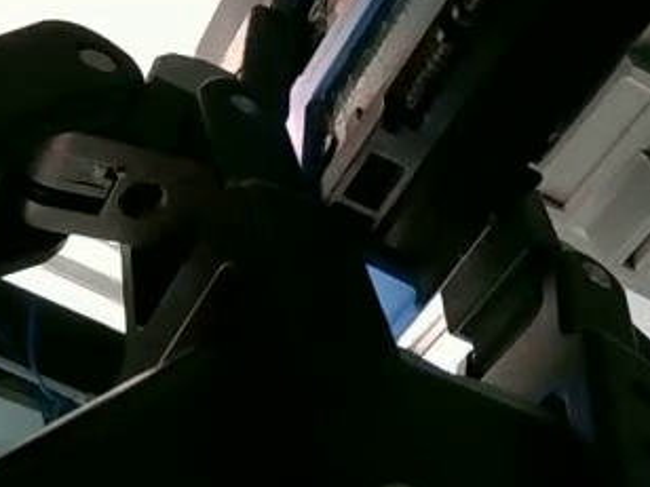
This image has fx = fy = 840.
[INFO] the spot at (x=579, y=188) depth: 0.279 m
[INFO] the spot at (x=26, y=418) range from camera: 1.341 m
[INFO] the spot at (x=345, y=49)/the spot at (x=146, y=102) closer to camera: the spot at (x=146, y=102)
